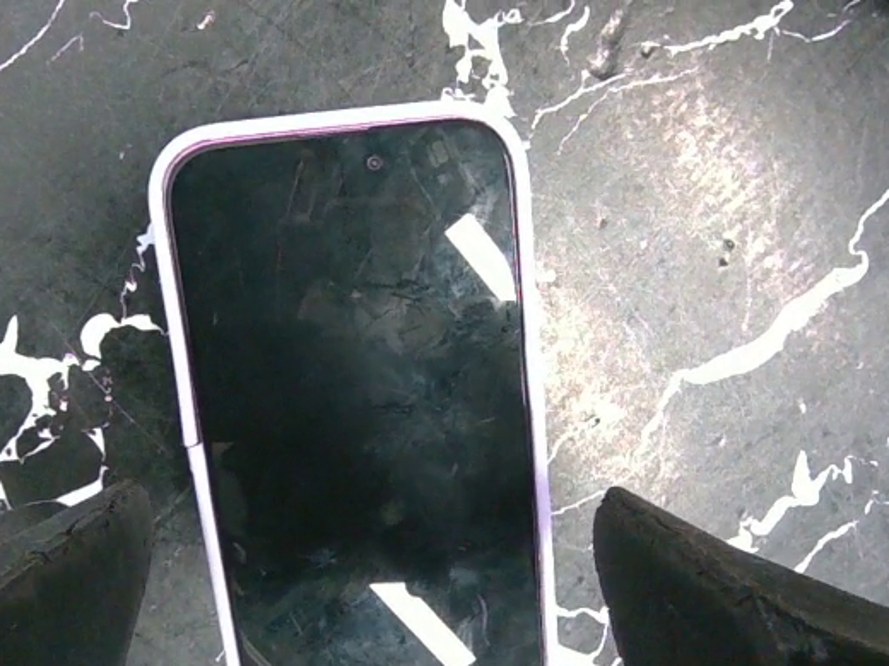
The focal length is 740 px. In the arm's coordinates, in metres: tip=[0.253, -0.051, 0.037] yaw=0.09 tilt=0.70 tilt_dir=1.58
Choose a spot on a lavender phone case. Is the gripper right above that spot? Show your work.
Lavender phone case: at (539, 496)
Going straight down, the gripper lands at: (367, 491)
Error right in the image ≈ 0.038 m
Error up in the image ≈ -0.001 m
Image right, in the arm's axes = (cos(yaw), sin(yaw)) = (cos(0.09), sin(0.09)) = (0.996, 0.090)
Image up, in the arm's axes = (-sin(yaw), cos(yaw)) = (-0.090, 0.996)
Move = error right × image right + error up × image up = 0.038 × (0.996, 0.090) + (-0.001) × (-0.090, 0.996) = (0.038, 0.002) m
Target = tip + move = (0.253, -0.051) + (0.038, 0.002) = (0.291, -0.049) m
Length of the move = √(0.038² + 0.002²) = 0.038 m
Lined up (within 0.02 m)? 0.038 ≥ 0.02, so no
